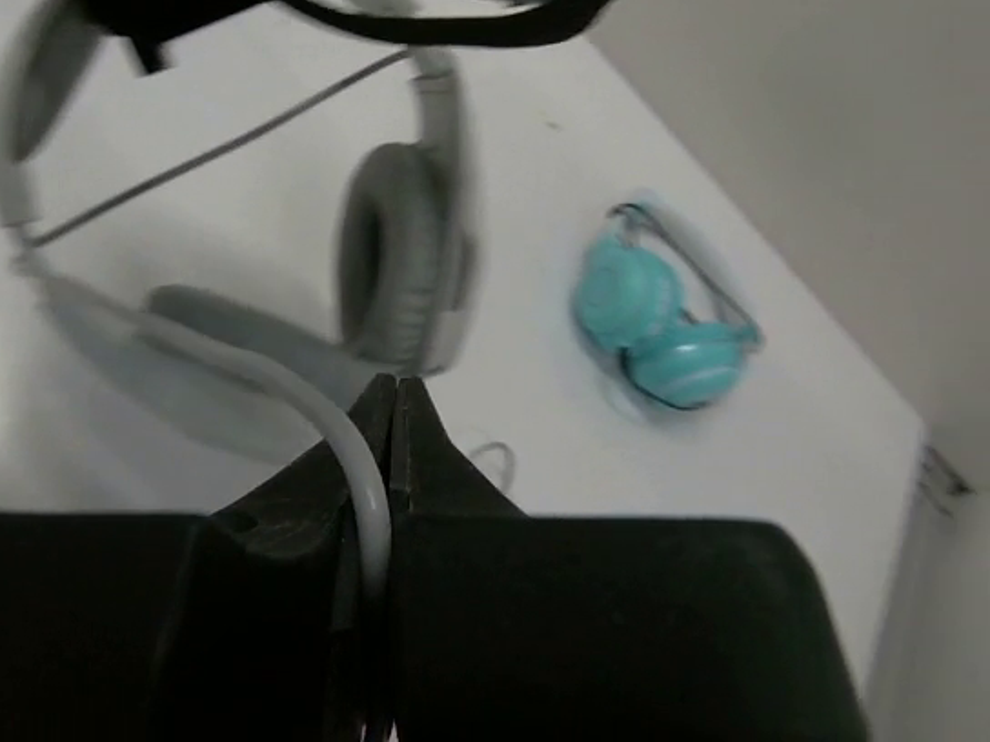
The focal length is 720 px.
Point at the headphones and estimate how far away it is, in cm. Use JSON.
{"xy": [681, 360], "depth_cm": 54.5}
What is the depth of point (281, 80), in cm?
54.9
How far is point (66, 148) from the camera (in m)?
0.449
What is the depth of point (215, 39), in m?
0.537
